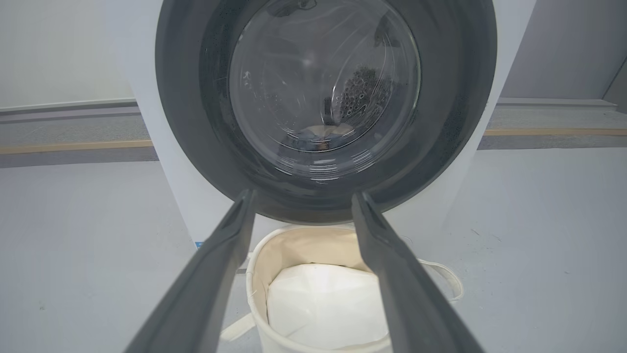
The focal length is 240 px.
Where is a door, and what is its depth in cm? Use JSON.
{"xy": [304, 194], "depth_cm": 44.8}
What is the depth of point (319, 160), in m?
0.458
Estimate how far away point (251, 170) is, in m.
0.415
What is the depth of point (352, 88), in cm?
38.9
